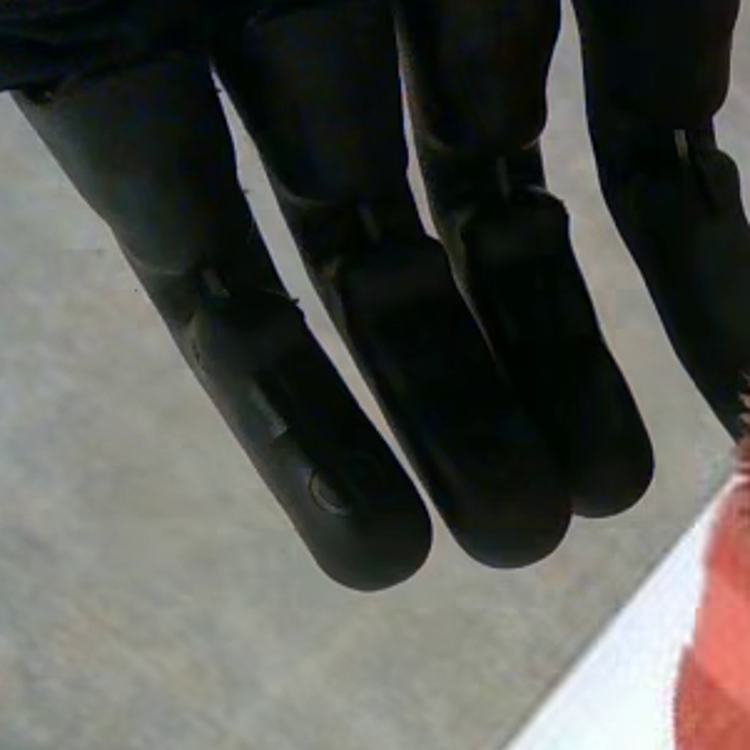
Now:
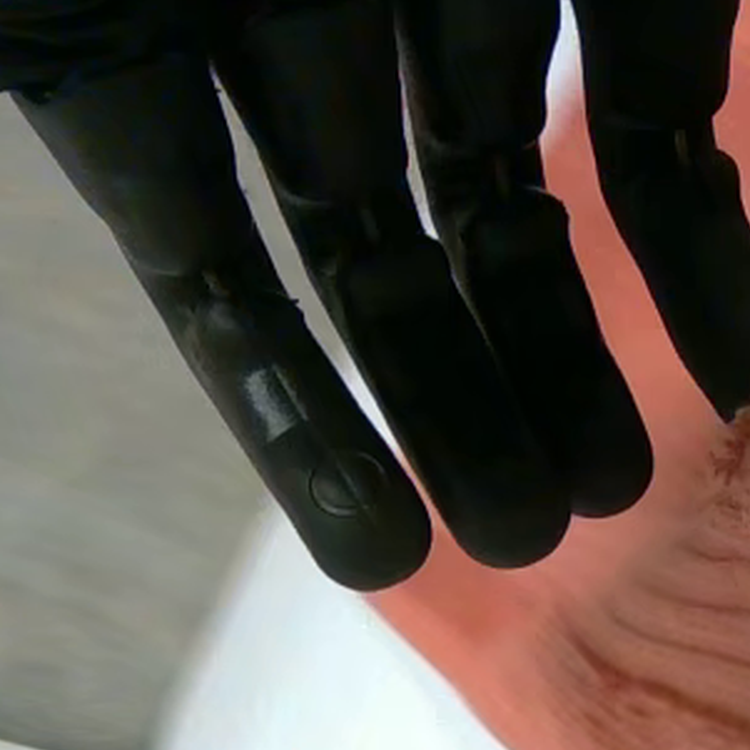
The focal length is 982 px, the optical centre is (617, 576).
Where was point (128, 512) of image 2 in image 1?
[382, 707]
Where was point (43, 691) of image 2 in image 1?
out of view
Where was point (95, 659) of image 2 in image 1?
out of view
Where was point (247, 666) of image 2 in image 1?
out of view
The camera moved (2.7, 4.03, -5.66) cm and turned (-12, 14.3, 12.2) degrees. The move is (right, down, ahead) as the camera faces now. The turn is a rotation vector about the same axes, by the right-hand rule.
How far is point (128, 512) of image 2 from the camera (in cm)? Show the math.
Same point in image 1: (382, 707)
Lens distortion: small
Corrected for the turn = (382, 707) rotated by (12, -14.3, -12.2) degrees = (121, 582)
Shift in y = 582 - 512 = 70 px
Pixels from centre = 582 - 576 = 6 px
Depth = (focal length × move down - pixels from centre × move ahead) / shift = (982 × 4.03 - 6 × (-5.66)) / 70 = (3957.46 - (-33.96)) / 70 = 3991.42 / 70 = 57.0 cm
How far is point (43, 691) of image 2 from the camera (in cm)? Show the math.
Same point in image 1: out of view, so can't triangulate
Estimated depth ≈ 58.4 cm
